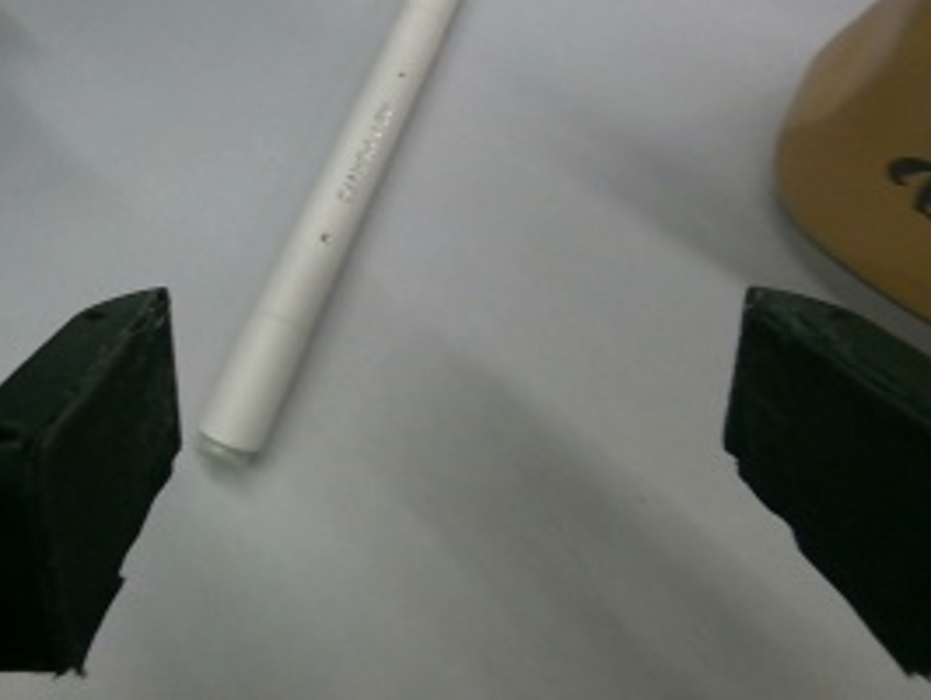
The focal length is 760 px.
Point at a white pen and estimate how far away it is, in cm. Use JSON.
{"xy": [267, 351], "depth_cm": 15.1}
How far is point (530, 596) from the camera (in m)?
0.128
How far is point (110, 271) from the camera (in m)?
0.170
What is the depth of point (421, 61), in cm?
19.0
